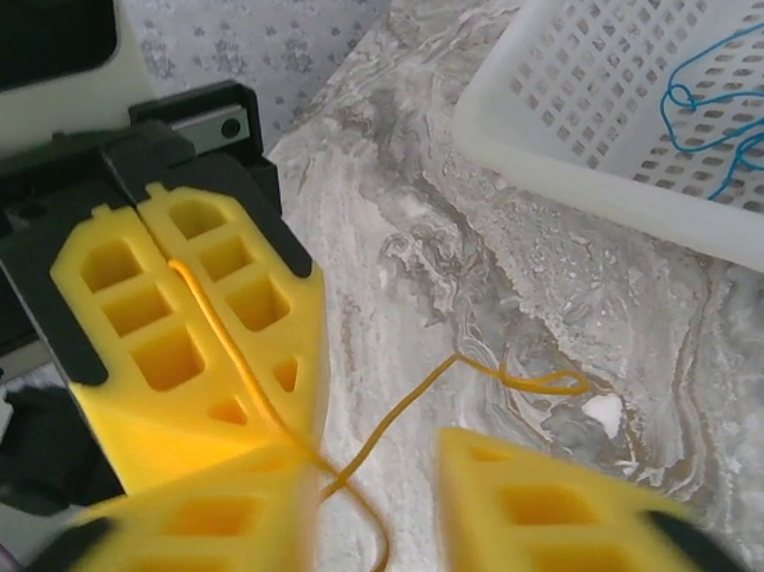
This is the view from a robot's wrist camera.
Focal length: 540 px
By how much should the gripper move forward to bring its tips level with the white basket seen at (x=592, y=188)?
127 mm.

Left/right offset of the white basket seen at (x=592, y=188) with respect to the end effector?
84 mm right.

